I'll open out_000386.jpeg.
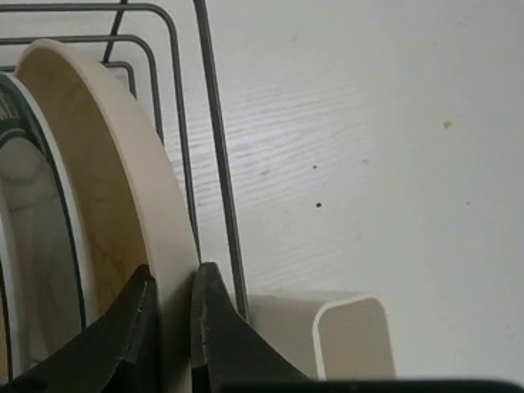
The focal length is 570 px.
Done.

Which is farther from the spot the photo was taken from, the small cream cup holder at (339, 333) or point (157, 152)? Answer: small cream cup holder at (339, 333)
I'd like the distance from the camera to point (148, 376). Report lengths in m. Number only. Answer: 0.075
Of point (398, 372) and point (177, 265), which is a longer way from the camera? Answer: point (398, 372)
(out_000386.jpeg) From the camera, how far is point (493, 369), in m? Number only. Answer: 0.391
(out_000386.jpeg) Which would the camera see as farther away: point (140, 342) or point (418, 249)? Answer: point (418, 249)
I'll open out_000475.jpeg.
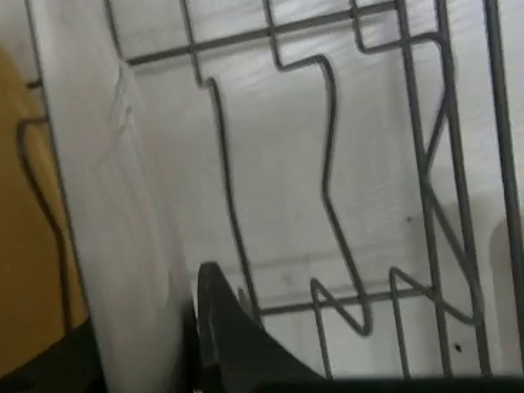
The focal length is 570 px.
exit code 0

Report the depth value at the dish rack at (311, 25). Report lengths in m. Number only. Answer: 0.229
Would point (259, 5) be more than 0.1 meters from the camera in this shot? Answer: yes
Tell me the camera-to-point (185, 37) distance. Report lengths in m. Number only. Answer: 0.234
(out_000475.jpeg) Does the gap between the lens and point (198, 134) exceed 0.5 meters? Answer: no
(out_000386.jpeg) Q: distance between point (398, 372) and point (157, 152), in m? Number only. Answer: 0.285
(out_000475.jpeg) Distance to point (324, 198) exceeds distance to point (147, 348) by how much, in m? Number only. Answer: 0.156
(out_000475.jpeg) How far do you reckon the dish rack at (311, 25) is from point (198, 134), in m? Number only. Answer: 0.064
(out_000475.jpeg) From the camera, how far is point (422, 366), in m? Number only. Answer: 0.255
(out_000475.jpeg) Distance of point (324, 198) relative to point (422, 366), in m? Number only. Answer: 0.087
